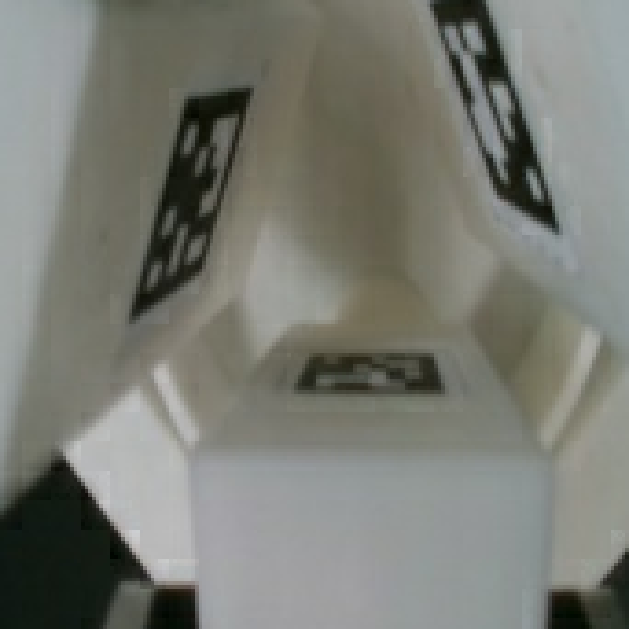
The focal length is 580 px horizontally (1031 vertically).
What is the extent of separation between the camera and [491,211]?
98 millimetres

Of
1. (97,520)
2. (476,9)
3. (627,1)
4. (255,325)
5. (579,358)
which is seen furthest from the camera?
(97,520)

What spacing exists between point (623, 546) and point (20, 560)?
16.7 cm

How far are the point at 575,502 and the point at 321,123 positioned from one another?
0.239 feet

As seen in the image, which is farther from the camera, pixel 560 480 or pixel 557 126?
pixel 560 480

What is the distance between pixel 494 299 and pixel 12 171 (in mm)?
109

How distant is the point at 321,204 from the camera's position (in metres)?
0.138

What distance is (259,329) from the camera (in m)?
0.146

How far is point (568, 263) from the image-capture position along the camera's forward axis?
2.82 inches

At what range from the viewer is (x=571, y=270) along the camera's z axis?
72 mm

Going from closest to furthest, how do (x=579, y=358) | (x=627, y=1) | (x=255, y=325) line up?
(x=627, y=1) < (x=579, y=358) < (x=255, y=325)

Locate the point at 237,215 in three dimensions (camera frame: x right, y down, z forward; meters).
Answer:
(-0.014, -0.010, 0.106)

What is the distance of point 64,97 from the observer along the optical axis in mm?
53

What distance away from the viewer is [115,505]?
136 mm

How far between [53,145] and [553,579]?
11.5 centimetres

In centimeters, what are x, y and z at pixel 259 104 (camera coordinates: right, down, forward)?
(-0.9, -2.0, 9.7)

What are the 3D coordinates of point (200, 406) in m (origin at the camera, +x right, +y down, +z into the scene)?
(-0.026, 0.012, 0.135)

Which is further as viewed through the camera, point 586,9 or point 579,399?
point 579,399

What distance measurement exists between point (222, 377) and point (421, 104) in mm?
61

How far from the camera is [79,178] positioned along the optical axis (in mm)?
57

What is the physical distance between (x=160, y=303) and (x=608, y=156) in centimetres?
6.0

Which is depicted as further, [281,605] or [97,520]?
[97,520]

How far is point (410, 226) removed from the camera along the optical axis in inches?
5.39
